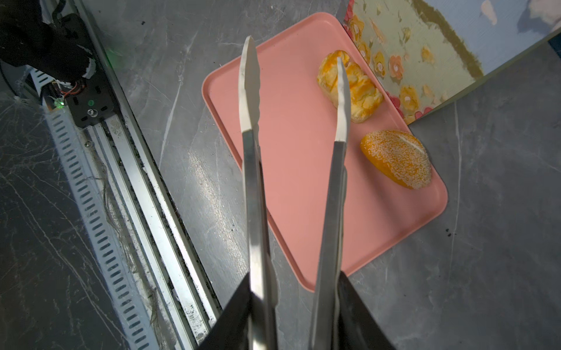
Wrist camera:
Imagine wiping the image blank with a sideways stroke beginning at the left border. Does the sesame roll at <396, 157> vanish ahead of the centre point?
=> no
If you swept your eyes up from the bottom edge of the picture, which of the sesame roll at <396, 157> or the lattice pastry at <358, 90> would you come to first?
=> the sesame roll
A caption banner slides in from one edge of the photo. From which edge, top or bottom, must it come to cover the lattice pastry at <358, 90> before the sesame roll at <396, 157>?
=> top
